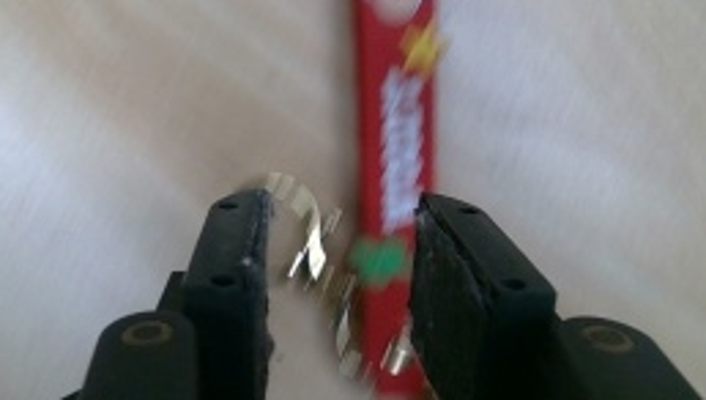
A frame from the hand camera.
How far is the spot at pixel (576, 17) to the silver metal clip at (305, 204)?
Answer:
The 3D distance between the spot at pixel (576, 17) and the silver metal clip at (305, 204) comes to 0.081 m.
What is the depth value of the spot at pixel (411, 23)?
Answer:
The spot at pixel (411, 23) lies at roughly 0.141 m from the camera.
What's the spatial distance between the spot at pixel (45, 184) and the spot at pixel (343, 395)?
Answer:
The direct distance between the spot at pixel (45, 184) and the spot at pixel (343, 395) works out to 0.091 m.
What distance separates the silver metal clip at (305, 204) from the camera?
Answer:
By my estimate, the silver metal clip at (305, 204) is 0.145 m from the camera.
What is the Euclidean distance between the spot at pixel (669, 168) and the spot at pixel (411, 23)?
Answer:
As the crow flies, the spot at pixel (669, 168) to the spot at pixel (411, 23) is 0.080 m.
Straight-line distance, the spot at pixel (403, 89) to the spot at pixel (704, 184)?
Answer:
The spot at pixel (704, 184) lies at a distance from the spot at pixel (403, 89) of about 0.088 m.
